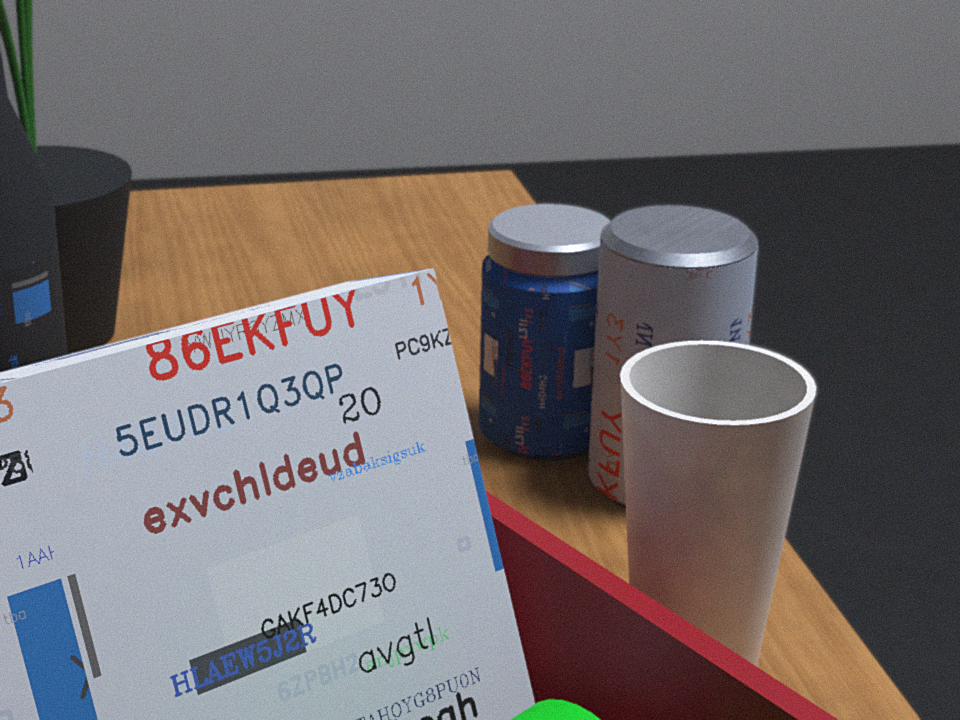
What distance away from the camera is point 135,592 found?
0.492m

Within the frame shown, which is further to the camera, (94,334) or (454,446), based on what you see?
(94,334)

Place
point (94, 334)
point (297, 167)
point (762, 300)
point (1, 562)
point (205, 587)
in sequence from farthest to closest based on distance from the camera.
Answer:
point (297, 167)
point (762, 300)
point (94, 334)
point (205, 587)
point (1, 562)

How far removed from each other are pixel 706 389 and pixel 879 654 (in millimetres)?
1359

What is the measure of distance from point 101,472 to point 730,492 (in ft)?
0.723

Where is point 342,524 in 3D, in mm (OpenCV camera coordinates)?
(-42, 50, 531)

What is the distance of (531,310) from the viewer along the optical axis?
0.763 meters

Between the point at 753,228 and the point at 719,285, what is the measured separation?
96.95 inches

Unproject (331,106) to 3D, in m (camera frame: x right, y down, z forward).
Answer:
(-0.283, -0.484, 3.323)

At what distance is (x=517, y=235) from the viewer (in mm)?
764

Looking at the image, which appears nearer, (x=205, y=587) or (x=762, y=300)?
(x=205, y=587)

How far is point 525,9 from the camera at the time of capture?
331.6 centimetres

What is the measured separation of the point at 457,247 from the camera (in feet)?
3.420

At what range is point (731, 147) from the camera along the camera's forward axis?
11.539 ft

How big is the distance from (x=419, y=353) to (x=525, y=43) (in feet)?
9.387

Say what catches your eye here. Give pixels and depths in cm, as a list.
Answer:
- cup (712, 480): 59.3 cm

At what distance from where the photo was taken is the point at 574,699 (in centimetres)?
59.0

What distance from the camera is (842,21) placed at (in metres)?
3.448
